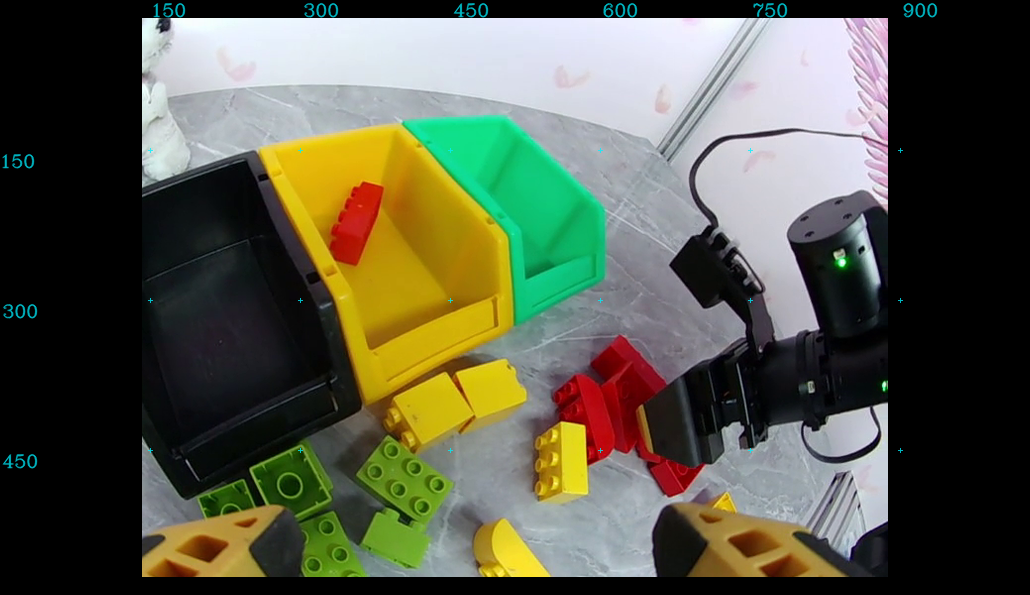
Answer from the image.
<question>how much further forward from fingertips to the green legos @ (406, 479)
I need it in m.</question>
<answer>0.098m</answer>
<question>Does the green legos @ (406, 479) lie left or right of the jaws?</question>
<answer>Left</answer>
